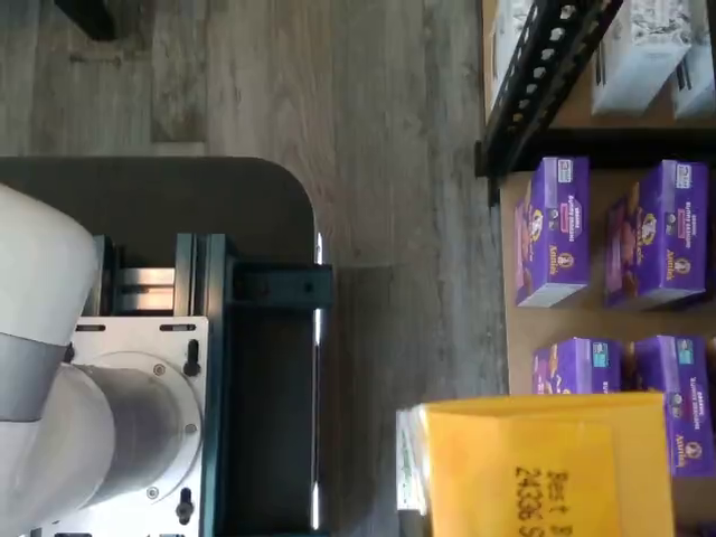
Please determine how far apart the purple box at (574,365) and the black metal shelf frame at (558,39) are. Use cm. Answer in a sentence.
The purple box at (574,365) and the black metal shelf frame at (558,39) are 31.9 centimeters apart.

